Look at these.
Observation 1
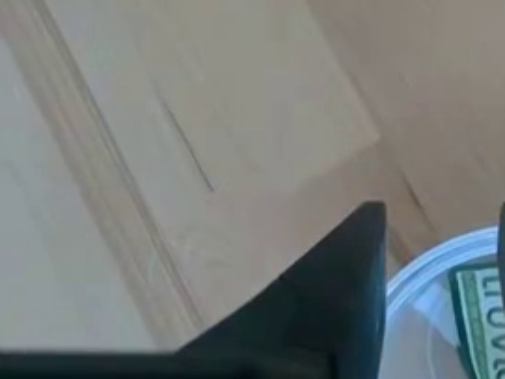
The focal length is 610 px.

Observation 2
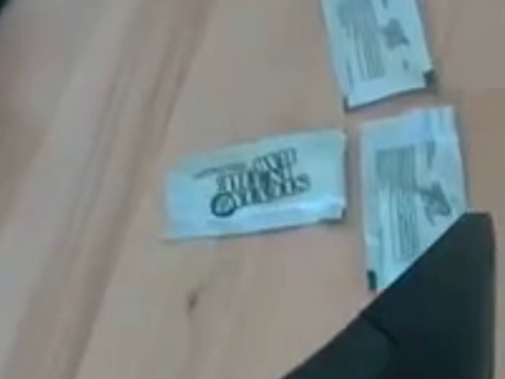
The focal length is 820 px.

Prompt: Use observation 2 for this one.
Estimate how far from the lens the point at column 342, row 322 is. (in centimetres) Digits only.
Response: 24.6

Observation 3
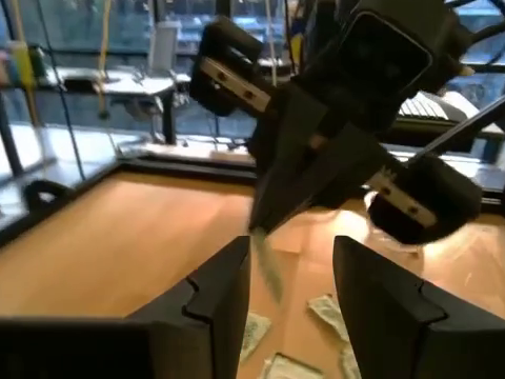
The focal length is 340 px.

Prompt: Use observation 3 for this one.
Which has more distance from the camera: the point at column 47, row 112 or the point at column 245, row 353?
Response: point at column 47, row 112

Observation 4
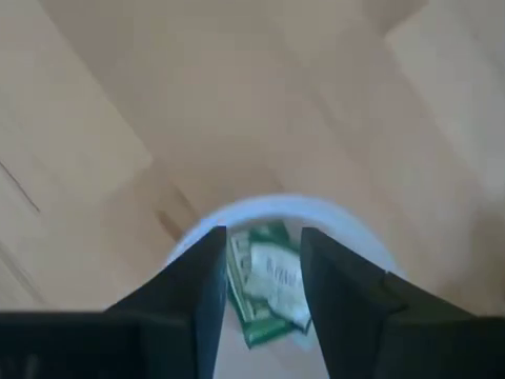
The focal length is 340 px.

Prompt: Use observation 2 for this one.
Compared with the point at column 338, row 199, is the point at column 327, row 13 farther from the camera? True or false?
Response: true

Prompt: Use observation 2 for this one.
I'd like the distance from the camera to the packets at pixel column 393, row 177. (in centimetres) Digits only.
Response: 26.3

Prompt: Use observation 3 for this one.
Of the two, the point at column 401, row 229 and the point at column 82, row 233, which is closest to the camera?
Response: point at column 401, row 229

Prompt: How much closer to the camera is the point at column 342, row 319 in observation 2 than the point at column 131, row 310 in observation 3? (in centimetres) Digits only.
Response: 11.1

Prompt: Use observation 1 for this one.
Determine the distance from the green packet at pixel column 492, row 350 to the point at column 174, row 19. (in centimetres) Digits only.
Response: 16.7

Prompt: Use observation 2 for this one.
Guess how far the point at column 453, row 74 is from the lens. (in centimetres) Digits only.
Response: 27.6

